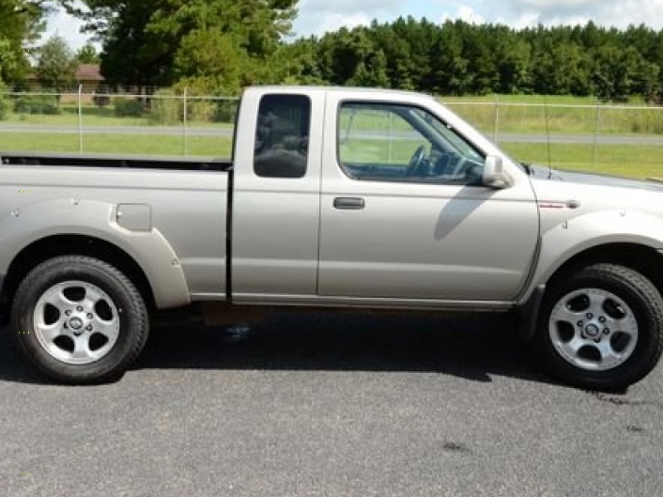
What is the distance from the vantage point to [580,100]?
7948 cm

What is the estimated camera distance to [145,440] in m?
3.85

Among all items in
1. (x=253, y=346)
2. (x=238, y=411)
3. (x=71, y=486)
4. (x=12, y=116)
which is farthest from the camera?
(x=12, y=116)

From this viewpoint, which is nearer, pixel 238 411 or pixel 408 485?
pixel 408 485

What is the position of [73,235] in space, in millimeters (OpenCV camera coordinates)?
(-1574, -81, 4550)

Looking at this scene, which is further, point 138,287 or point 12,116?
point 12,116

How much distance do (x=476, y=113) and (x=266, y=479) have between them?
1484 inches

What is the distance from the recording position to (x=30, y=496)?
3.28 meters

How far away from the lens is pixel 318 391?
4595mm

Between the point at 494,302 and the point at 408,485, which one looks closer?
the point at 408,485

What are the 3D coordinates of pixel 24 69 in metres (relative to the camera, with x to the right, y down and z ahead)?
(-21.33, -12.48, 51.37)

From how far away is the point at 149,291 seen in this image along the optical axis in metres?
4.75

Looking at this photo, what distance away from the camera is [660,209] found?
4690mm

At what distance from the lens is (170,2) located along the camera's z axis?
46.2 metres

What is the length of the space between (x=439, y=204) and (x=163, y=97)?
69.2 feet

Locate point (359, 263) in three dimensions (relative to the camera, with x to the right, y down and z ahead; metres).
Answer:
(0.17, 0.09, 4.61)

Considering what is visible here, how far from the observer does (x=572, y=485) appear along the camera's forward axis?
354 cm

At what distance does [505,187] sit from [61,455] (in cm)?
288

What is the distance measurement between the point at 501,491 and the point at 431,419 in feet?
2.67

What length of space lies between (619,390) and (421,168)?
1.84 meters

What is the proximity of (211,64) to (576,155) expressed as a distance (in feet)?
77.6

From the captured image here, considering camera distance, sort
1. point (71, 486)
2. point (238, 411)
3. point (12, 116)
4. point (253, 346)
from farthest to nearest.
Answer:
1. point (12, 116)
2. point (253, 346)
3. point (238, 411)
4. point (71, 486)

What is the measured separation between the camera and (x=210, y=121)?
26.9m
